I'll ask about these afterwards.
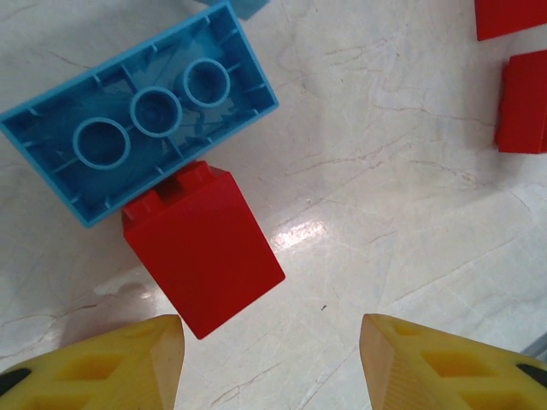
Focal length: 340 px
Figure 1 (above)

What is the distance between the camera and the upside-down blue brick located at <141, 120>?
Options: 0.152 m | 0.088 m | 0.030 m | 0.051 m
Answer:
0.088 m
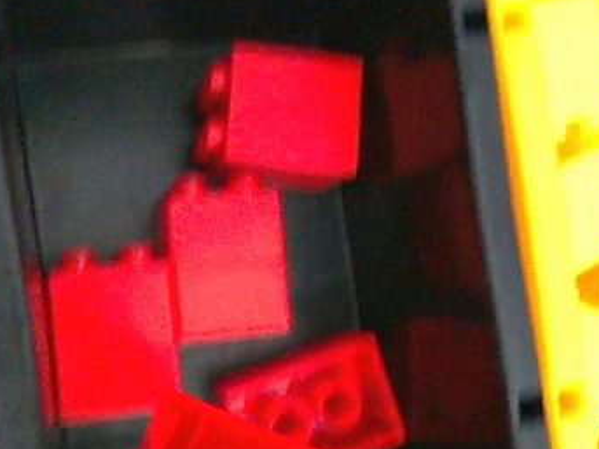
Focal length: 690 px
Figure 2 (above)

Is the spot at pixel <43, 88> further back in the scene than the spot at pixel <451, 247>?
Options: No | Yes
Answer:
Yes
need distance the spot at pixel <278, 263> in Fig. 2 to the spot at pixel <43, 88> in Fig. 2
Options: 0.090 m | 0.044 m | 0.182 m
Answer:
0.090 m
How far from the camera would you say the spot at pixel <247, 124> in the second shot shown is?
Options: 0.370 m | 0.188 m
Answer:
0.188 m
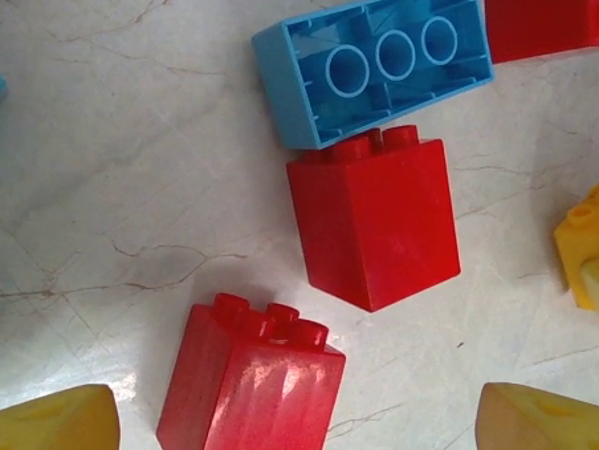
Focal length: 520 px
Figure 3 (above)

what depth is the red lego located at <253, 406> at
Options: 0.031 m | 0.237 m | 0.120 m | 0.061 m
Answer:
0.120 m
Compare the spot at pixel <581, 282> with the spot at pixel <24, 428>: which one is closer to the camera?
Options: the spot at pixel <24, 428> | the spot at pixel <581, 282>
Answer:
the spot at pixel <24, 428>
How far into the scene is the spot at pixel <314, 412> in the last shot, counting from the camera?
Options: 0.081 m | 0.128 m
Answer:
0.128 m
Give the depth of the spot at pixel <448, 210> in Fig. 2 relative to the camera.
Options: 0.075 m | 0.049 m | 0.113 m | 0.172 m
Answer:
0.172 m
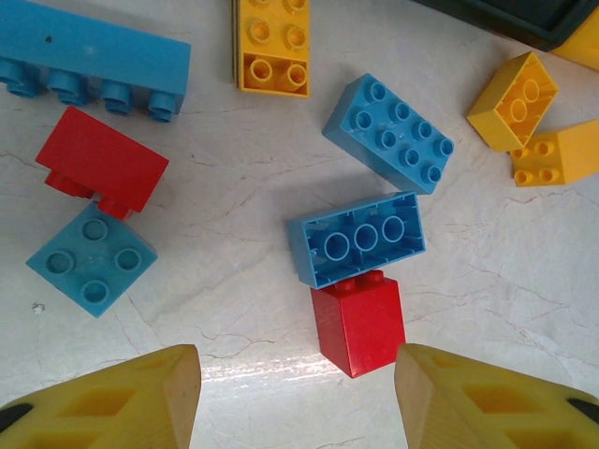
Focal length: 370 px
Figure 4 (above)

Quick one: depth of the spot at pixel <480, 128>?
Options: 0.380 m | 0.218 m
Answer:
0.218 m
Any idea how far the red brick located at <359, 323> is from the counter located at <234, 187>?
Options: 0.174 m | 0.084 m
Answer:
0.084 m
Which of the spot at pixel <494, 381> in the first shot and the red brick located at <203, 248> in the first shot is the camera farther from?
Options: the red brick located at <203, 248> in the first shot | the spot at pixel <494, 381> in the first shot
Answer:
the red brick located at <203, 248> in the first shot
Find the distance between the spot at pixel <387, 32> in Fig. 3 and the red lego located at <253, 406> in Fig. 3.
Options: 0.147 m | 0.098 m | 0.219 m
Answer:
0.098 m
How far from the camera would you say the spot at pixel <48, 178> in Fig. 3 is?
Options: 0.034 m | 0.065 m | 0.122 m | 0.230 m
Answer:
0.122 m
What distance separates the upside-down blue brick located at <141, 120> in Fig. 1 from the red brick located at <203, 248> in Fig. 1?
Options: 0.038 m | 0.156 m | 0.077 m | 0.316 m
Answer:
0.038 m
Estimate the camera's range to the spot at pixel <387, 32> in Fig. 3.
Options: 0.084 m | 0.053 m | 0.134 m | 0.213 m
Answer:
0.134 m
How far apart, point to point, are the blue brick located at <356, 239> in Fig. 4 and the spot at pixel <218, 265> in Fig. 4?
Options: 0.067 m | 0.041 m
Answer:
0.067 m
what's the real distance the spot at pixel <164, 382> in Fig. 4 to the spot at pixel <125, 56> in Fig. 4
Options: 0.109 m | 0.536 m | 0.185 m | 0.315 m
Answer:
0.109 m
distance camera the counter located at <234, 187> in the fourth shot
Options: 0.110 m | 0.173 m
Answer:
0.173 m
